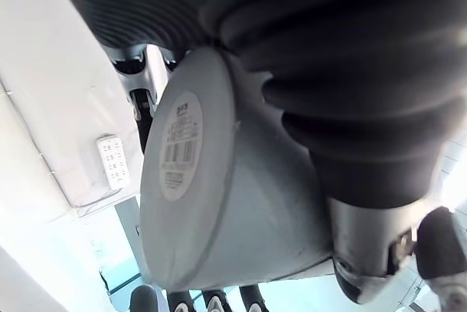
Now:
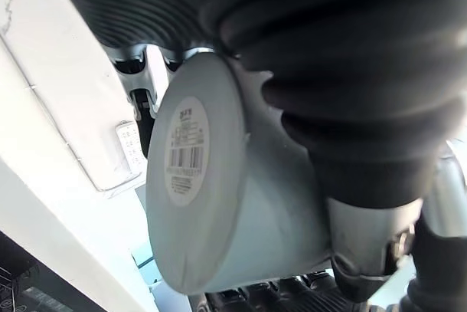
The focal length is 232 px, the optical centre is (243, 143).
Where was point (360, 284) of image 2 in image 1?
on the gripper
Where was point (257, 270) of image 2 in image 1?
moved
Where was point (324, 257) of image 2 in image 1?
on the gripper
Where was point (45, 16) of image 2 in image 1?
[30, 21]
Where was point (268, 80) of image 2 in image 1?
on the gripper
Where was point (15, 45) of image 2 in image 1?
out of view
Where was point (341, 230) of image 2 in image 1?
on the gripper
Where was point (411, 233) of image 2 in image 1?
on the gripper
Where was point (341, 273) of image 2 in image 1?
on the gripper
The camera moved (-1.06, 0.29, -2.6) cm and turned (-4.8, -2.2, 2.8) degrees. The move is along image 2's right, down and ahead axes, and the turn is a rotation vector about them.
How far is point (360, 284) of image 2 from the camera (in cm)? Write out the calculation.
Match in image 1: it moves with the camera, so can't triangulate
Depth: about 7.9 cm
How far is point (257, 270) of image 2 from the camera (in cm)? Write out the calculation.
Match in image 1: it moved, so can't triangulate
Depth: about 7.5 cm
